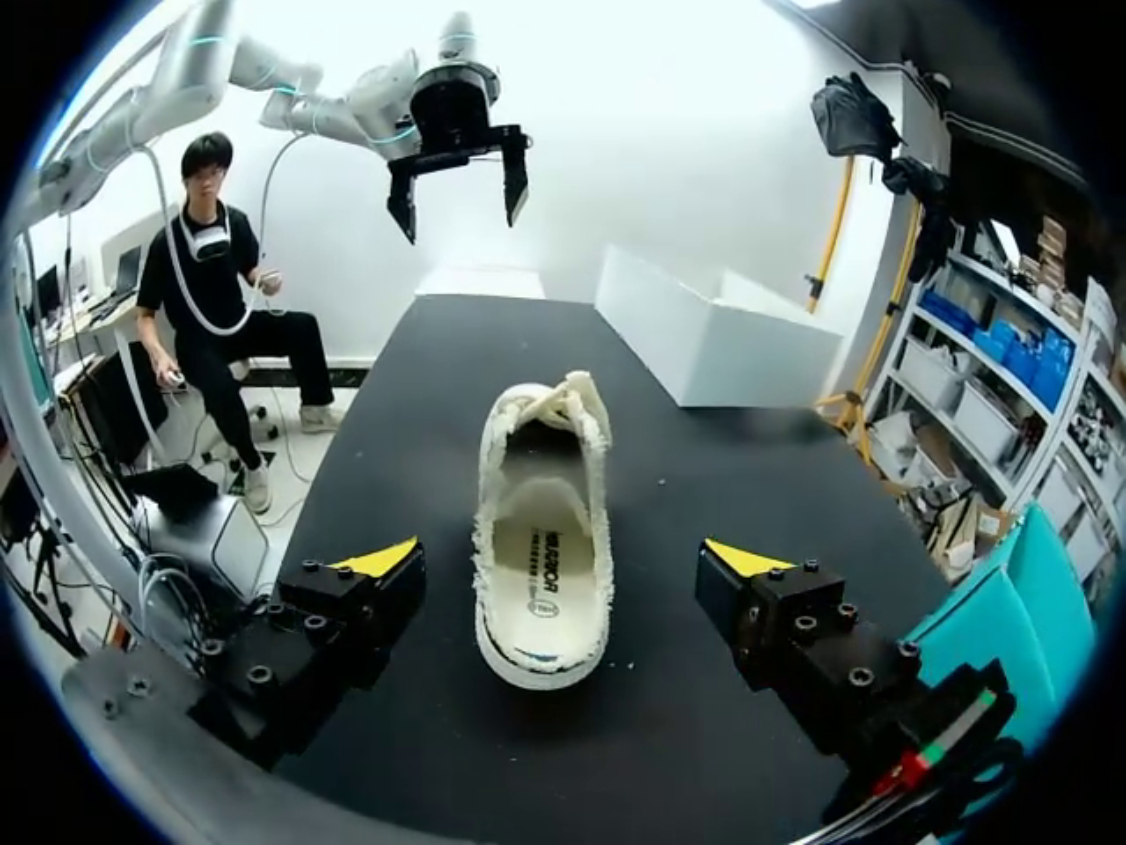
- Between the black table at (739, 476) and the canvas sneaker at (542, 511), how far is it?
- Roughly 238 millimeters
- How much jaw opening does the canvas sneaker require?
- Roughly 76 millimeters
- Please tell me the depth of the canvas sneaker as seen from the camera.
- Roughly 226 millimeters
